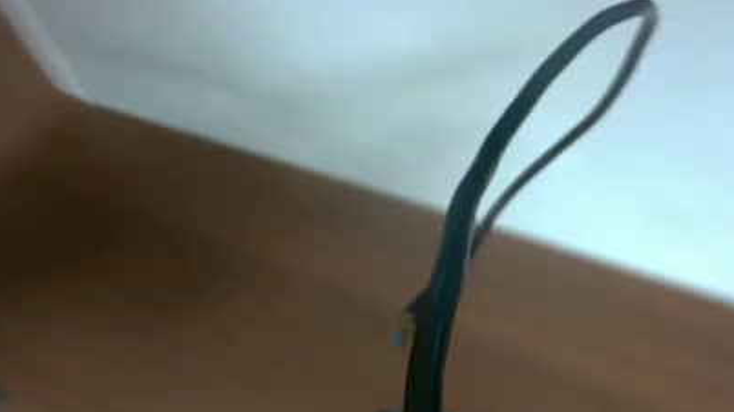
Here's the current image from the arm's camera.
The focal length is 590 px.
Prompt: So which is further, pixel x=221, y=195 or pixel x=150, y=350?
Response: Pixel x=221, y=195

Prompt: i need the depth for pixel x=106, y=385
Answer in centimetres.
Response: 66.9 centimeters

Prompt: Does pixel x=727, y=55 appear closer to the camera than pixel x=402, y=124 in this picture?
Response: Yes

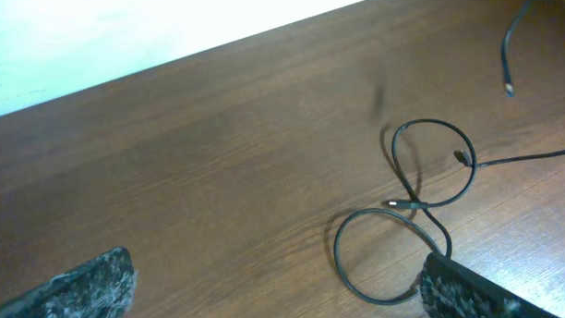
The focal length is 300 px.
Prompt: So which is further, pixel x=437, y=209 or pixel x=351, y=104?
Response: Pixel x=351, y=104

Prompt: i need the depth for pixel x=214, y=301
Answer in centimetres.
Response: 38.0 centimeters

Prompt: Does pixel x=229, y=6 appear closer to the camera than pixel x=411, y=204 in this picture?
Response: No

